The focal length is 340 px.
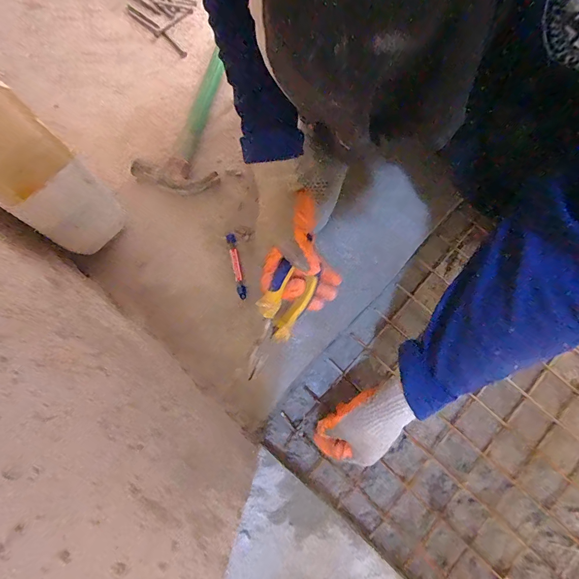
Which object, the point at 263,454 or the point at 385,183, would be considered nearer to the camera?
the point at 263,454

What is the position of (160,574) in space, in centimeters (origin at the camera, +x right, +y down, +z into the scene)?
(-6.2, 13.7, 16.4)

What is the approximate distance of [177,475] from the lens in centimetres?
24.7

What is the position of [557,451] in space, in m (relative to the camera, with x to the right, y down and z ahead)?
(0.391, 0.237, 0.498)

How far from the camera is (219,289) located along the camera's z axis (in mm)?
526

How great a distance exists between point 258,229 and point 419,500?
459 mm

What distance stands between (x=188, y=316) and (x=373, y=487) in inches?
14.35

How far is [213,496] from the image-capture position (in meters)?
0.263

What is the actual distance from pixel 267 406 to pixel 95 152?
0.485 meters

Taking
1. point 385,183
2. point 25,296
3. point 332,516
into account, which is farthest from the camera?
point 385,183

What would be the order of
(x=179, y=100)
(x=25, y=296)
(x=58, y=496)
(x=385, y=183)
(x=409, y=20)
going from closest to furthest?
(x=58, y=496)
(x=25, y=296)
(x=409, y=20)
(x=385, y=183)
(x=179, y=100)

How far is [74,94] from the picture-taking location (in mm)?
583

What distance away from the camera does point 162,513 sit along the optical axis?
0.663ft

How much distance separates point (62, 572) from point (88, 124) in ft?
2.096

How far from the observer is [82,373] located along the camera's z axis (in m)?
0.260

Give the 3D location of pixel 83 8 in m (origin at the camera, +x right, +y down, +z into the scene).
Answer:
(-0.371, -0.504, 0.614)

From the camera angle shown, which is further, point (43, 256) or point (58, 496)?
point (43, 256)

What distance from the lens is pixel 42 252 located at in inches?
16.87

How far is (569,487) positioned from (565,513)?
0.034m

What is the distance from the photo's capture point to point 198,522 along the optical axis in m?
0.219

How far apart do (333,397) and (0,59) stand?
2.598 ft

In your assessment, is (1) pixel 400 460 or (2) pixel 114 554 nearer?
(2) pixel 114 554

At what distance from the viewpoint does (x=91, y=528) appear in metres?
0.153
